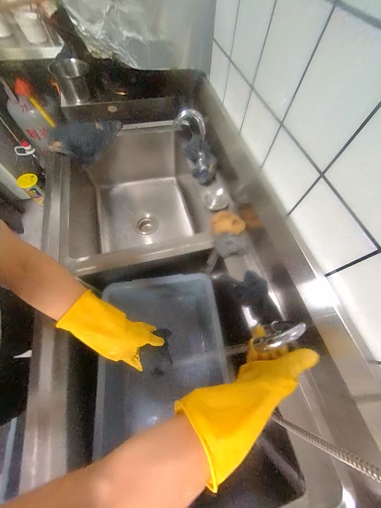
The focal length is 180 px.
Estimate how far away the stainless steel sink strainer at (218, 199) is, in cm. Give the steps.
Edges: (203, 199), (230, 199)
Real size ≈ 8.5 cm
Size in pixels = 230 - 203 = 27 px
Distance = focal length * real size / size in pixels = 180 * 8.5 / 27 = 56.7 cm
